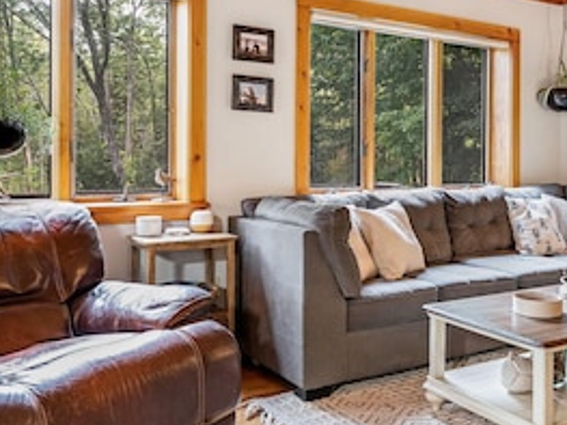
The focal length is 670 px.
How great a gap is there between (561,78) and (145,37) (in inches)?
129

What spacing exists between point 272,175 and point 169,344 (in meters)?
1.85

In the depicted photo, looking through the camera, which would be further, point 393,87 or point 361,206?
point 393,87

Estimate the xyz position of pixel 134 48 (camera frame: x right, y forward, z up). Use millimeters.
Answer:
(-794, 3735, 904)

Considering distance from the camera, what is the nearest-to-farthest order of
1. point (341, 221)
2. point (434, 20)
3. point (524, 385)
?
point (524, 385) < point (341, 221) < point (434, 20)

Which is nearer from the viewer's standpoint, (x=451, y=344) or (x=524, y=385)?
(x=524, y=385)

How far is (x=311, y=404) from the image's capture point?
3.10 meters

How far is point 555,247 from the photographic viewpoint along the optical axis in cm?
425

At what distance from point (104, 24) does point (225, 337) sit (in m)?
1.98

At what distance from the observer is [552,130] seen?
5217 mm

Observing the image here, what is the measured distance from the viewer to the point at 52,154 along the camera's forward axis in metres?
3.54

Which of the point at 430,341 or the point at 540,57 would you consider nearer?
the point at 430,341

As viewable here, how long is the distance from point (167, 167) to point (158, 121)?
0.26m

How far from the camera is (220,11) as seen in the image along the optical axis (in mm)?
3798

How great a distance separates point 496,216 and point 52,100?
9.11ft

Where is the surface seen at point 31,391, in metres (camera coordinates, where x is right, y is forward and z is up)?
(-0.68, 2.00, -0.49)

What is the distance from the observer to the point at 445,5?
4.58m

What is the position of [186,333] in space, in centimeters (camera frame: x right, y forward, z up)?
(-32, 246, -42)

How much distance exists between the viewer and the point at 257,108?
13.0ft

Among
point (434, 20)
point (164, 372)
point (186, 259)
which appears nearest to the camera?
point (164, 372)

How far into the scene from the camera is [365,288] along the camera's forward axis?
3348 mm

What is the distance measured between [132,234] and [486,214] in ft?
7.31

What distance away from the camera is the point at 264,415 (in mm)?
3014
